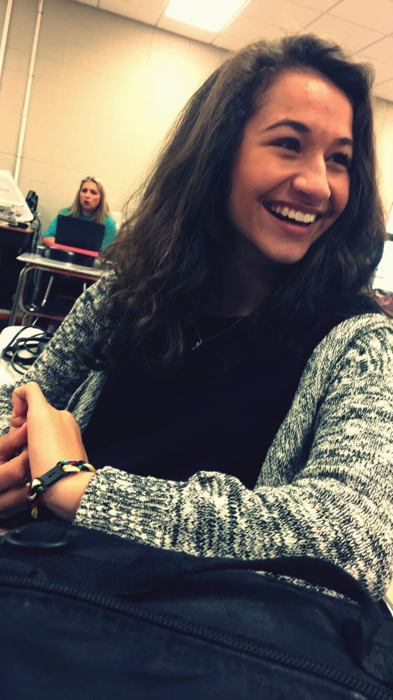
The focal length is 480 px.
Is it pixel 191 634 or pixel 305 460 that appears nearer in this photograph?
pixel 191 634

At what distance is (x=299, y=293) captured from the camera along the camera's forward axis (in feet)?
2.71

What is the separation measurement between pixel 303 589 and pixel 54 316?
9.02 feet

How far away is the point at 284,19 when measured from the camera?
3.95 m

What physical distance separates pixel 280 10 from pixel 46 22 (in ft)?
7.97

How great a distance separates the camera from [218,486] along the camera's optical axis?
54 centimetres

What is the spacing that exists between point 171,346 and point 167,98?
16.9 ft

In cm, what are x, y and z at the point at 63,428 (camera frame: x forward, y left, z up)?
(73, 20, -12)

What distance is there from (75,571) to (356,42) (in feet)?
15.8

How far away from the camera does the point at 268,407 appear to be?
76 centimetres

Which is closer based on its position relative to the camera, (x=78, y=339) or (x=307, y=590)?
(x=307, y=590)

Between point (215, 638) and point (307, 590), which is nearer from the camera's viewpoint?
point (215, 638)

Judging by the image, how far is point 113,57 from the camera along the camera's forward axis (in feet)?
16.5

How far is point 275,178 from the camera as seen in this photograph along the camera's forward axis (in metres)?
0.79

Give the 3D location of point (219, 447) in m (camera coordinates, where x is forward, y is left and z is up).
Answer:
(0.75, -0.04, -0.15)

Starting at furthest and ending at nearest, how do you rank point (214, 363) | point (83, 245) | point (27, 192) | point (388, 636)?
1. point (27, 192)
2. point (83, 245)
3. point (214, 363)
4. point (388, 636)

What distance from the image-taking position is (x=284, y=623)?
1.14ft

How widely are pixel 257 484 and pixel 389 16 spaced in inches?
161

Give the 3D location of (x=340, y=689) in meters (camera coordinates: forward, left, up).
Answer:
(0.30, -0.09, -0.21)

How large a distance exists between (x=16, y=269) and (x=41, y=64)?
2354mm

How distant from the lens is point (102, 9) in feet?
16.0

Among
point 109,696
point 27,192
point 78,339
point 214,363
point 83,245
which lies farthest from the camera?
point 27,192

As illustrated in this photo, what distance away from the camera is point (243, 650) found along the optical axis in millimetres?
319
